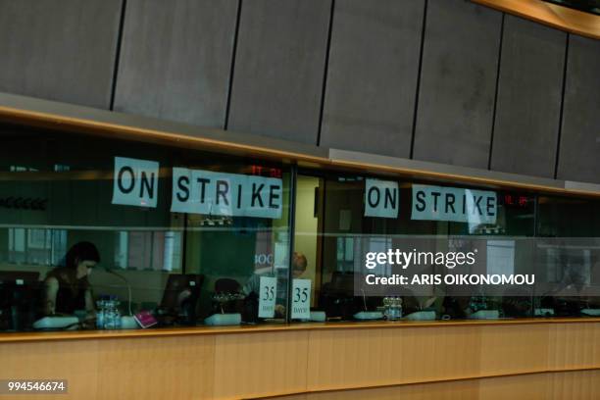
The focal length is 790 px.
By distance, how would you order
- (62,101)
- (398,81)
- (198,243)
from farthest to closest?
(398,81), (198,243), (62,101)

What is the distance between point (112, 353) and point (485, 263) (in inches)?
212

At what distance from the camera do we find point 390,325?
9008mm

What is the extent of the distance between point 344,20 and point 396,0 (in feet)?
2.56

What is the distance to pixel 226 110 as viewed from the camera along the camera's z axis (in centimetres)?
762

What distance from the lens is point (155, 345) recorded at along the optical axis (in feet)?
23.2

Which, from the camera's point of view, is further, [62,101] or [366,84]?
[366,84]

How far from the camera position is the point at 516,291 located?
10578 mm

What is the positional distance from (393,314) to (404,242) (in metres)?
0.86

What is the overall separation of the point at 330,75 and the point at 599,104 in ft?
15.5

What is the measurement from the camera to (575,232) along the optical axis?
11273 millimetres

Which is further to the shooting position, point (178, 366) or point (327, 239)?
point (327, 239)

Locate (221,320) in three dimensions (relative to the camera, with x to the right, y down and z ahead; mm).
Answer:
(-787, 1198, 7871)

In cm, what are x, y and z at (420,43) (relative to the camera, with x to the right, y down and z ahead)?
(139, -181, 914)

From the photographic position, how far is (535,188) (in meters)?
10.6

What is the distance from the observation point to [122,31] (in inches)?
267

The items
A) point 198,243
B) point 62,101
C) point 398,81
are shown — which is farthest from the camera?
point 398,81

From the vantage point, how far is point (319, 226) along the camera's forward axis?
8656 millimetres

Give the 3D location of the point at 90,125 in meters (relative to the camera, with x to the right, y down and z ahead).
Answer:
(-1.74, -0.62, 6.54)

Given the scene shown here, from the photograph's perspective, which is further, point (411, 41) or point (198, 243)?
point (411, 41)

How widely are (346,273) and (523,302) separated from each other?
305 centimetres

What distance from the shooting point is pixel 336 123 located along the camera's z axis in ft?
28.0

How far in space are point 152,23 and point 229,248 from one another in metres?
2.33
